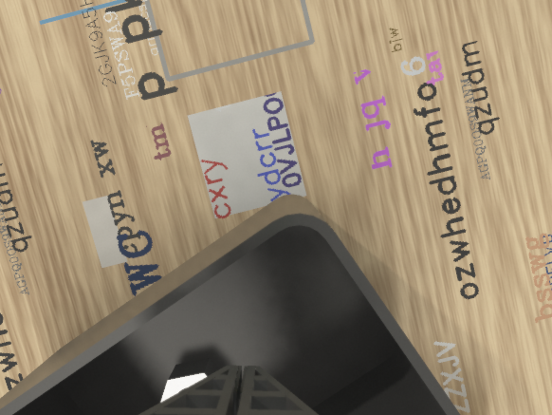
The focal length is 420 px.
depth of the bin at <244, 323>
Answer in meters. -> 0.226m
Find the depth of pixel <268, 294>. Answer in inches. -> 8.8in
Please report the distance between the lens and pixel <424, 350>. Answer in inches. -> 9.1in
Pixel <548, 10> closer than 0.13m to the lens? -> No
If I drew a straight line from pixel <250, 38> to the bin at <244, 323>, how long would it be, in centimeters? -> 14.8cm
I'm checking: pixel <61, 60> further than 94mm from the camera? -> Yes
